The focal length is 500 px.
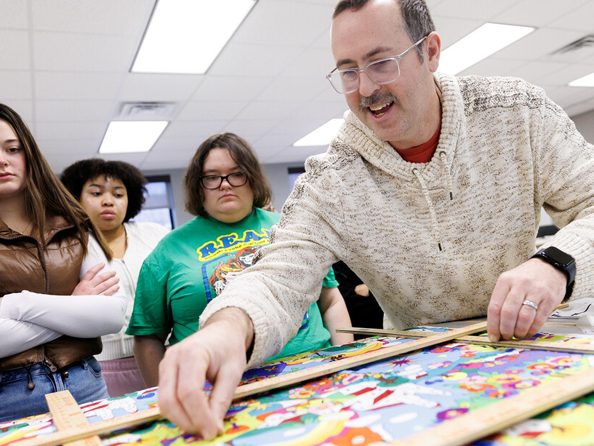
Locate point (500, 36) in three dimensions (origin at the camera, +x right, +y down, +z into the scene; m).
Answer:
(1.78, -1.63, 4.38)

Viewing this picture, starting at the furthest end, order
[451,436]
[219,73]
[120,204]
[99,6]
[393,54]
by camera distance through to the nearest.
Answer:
1. [219,73]
2. [99,6]
3. [120,204]
4. [393,54]
5. [451,436]

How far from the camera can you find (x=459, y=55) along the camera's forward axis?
4690mm

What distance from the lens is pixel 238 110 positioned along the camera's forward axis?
18.0ft

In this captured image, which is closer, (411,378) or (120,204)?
(411,378)

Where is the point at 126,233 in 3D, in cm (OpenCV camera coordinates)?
(-88, 6, 252)

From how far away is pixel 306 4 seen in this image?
328cm

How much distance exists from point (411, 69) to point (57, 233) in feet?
3.55

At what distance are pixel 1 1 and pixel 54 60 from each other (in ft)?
2.70

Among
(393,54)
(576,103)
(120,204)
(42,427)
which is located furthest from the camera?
(576,103)

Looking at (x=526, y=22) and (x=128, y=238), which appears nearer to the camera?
(x=128, y=238)

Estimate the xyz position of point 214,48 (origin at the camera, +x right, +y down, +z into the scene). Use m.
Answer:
(-0.64, -1.35, 3.81)

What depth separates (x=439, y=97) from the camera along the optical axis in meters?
1.31

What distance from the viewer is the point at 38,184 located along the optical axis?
1.49 m

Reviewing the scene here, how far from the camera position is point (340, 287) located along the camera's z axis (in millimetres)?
2630

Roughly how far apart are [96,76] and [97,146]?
2243mm

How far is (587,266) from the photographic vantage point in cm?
92

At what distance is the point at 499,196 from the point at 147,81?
12.2 feet

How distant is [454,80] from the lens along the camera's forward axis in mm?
1281

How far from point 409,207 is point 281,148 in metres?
6.52

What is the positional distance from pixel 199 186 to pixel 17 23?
2.11 m

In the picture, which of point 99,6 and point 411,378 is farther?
point 99,6

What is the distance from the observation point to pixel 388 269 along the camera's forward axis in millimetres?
1231
